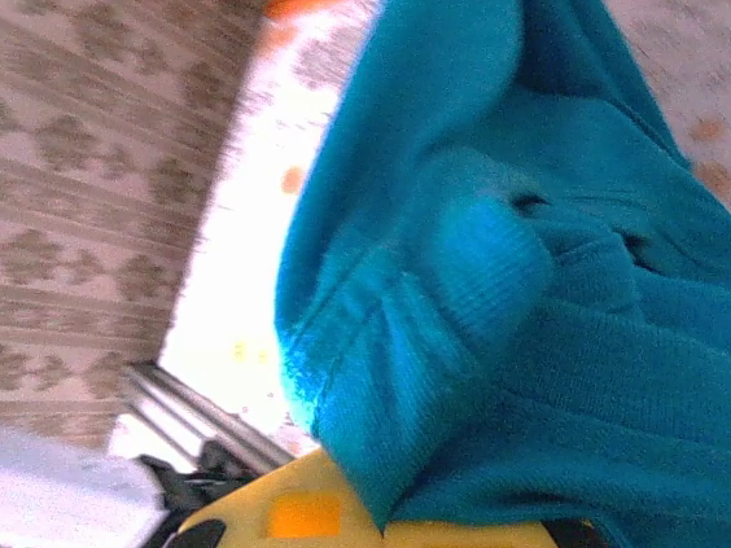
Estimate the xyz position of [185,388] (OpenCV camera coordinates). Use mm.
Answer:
(-221, 140, 628)

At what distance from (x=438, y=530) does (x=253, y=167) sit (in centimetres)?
60.6

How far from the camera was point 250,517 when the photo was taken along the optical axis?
2.53 inches

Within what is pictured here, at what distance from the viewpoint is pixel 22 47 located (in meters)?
0.55

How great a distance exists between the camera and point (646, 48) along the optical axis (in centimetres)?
36.3

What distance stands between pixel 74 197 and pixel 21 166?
0.214 feet

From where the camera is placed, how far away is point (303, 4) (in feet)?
2.01

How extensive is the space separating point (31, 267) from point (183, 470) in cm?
30.1

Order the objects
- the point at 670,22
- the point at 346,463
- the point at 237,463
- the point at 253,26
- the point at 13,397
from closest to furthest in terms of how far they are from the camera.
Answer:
the point at 346,463 < the point at 670,22 < the point at 237,463 < the point at 13,397 < the point at 253,26

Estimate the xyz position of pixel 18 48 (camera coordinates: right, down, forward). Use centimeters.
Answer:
(-37.4, -24.3, 54.4)

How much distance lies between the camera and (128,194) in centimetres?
67.0

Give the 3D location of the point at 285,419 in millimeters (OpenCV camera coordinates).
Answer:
(-80, 147, 515)

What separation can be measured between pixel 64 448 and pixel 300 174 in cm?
34.8

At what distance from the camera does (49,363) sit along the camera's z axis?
25.33 inches

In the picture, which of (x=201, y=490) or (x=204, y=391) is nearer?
(x=201, y=490)

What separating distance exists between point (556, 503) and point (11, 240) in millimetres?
674

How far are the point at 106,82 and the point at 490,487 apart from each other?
0.69 metres

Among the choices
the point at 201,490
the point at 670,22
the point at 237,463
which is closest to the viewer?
the point at 670,22

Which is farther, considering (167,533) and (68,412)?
(68,412)

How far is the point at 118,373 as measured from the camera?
2.348 ft

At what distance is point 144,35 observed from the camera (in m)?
0.64

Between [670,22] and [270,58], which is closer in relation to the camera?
[670,22]

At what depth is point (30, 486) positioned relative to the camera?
31.2 centimetres
